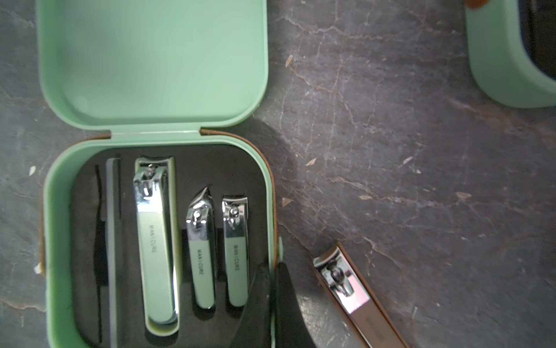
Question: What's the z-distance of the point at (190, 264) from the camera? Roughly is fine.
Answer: ~0.10 metres

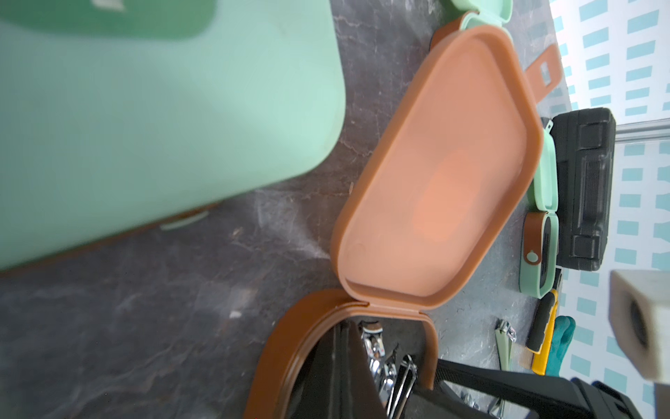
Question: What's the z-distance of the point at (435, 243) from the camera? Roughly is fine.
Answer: ~0.12 metres

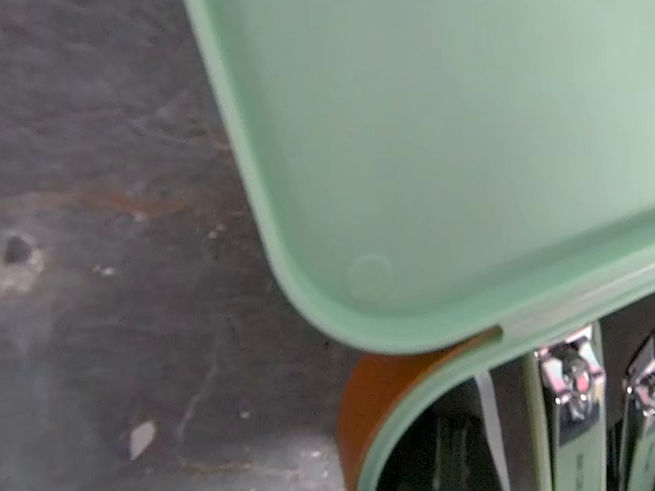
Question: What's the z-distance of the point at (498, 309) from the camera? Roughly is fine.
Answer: ~0.08 metres

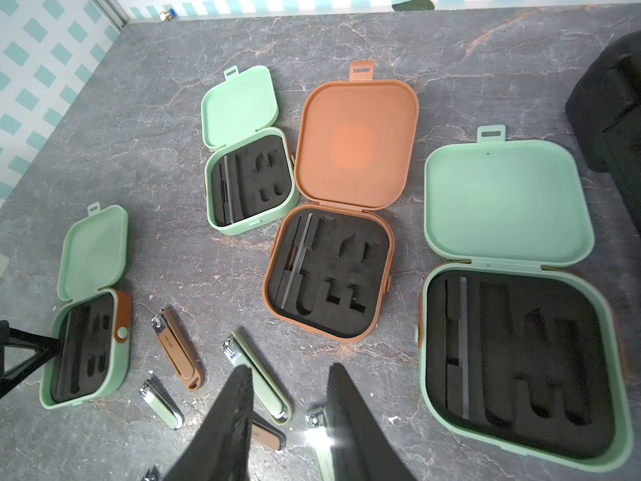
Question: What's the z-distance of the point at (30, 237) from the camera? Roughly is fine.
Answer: ~0.39 metres

